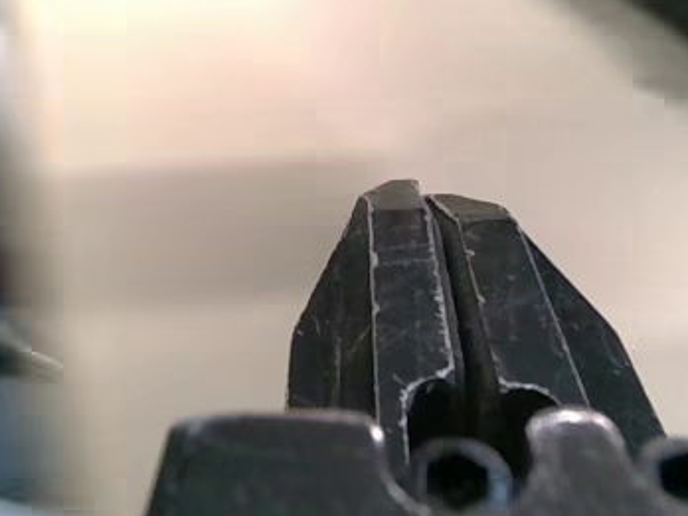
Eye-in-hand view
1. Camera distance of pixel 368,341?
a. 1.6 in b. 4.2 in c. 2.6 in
c
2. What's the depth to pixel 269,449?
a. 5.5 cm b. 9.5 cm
a
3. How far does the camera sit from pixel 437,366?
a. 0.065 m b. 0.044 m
a
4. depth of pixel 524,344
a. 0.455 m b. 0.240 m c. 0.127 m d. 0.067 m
d
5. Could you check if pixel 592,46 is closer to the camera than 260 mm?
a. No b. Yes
b
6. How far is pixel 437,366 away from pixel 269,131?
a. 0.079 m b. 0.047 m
a
